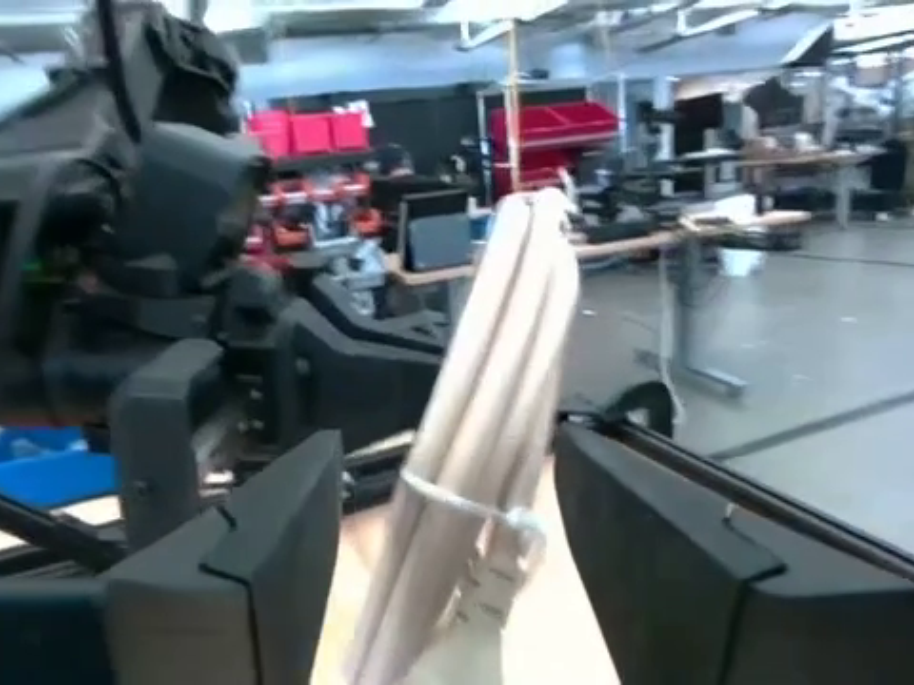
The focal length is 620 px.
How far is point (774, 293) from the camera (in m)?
4.201
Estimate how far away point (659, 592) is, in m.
0.072
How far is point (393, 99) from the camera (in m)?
4.832
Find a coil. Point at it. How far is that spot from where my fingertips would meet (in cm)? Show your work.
Where the fingertips would meet: at (446, 451), depth ≈ 10.9 cm
Coil: at (496, 362), depth ≈ 11.2 cm
Ahead = object depth - fingertip depth = 11.2 - 10.9 = 0.3 cm
Right of the fingertips ≈ 0.9 cm
Down from the fingertips ≈ -1.6 cm
Distance = √(ahead² + right² + down²) = √(0.3² + 0.9² + (-1.6)²) = 1.9 cm
